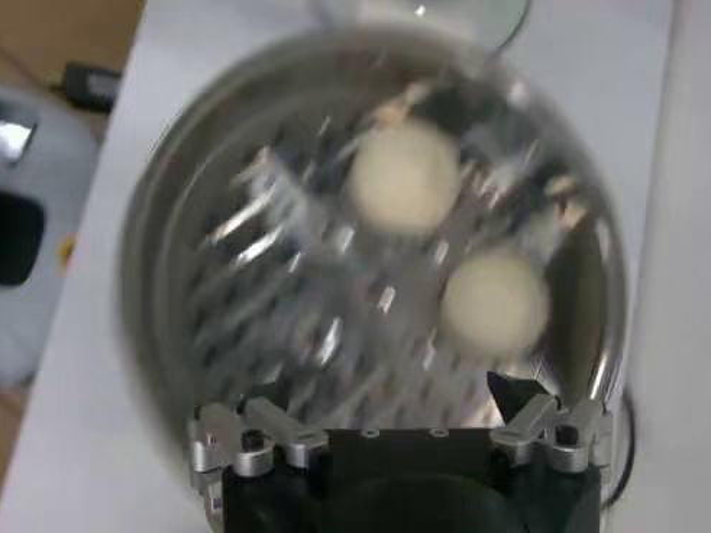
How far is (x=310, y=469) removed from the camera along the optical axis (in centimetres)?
14.7

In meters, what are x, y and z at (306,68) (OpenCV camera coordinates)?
(-0.030, -0.120, 0.294)

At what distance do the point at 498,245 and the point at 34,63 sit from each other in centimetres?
124.8

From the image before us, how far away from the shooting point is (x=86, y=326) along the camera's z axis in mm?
440

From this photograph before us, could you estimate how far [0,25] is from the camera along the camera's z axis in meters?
1.134

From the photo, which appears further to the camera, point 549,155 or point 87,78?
point 87,78

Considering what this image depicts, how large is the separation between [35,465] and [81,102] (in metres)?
0.958

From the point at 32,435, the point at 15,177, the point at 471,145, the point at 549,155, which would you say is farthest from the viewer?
the point at 15,177

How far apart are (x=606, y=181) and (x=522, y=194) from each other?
272 mm

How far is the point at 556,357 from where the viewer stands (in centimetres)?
31.7

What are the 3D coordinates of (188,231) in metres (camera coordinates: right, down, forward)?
(-0.109, -0.023, 0.316)

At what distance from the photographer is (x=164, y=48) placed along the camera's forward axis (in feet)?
1.578

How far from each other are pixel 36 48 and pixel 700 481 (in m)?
1.471

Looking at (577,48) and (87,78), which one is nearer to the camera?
(577,48)

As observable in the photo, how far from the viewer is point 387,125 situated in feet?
1.138

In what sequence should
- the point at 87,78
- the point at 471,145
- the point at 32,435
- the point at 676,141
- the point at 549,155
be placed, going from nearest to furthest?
the point at 549,155 < the point at 471,145 < the point at 32,435 < the point at 676,141 < the point at 87,78

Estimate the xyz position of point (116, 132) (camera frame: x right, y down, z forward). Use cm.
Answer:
(-22.9, -12.8, 46.5)

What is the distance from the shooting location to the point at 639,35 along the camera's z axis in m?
0.582

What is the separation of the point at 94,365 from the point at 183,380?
186 mm

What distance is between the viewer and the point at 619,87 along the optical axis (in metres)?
0.569

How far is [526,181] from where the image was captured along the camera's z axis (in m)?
0.339

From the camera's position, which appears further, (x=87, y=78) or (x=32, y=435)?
(x=87, y=78)

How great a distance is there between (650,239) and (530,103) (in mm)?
357
